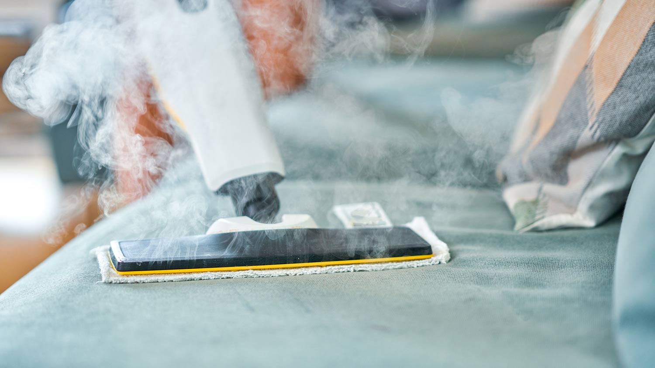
Question: Would you say the black nozzle located at <255, 196> is wider than 10 centimetres? Write 1 for yes and 0 for no.
Answer: 0

Question: How long is the white microfiber cloth pad located at <282, 272> in reality? Answer in centimeters.
Answer: 28.9

Question: Let me know the length of the yellow plastic trim located at <277, 265>. Answer in centimeters.
Answer: 26.7

Question: Looking at this picture, how long is the steam mop head located at <272, 253>? Answer in centimeters.
Answer: 29.4

